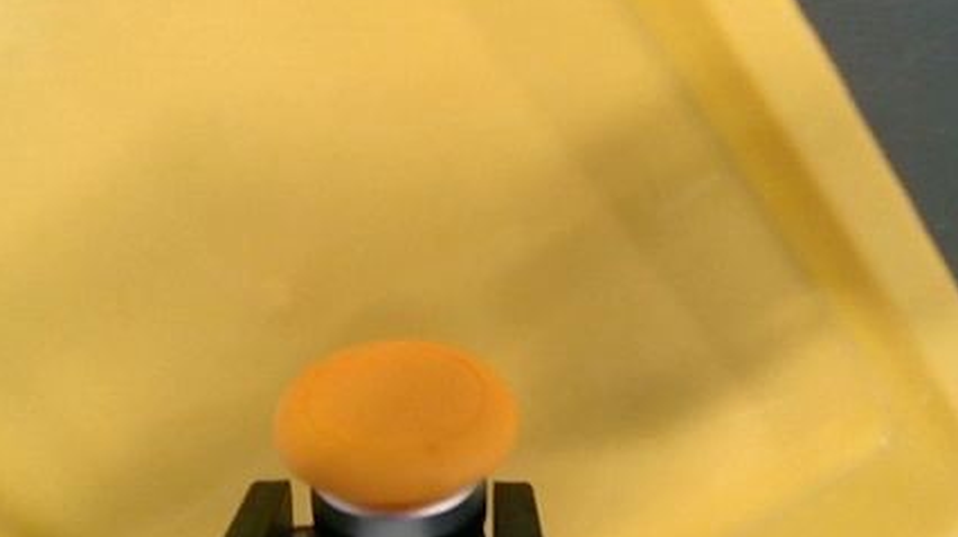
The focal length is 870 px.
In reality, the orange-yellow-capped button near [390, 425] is 3.9 centimetres wide.
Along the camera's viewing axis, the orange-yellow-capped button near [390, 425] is 13.9 centimetres out.
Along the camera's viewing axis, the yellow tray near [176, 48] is 19.2 centimetres out.
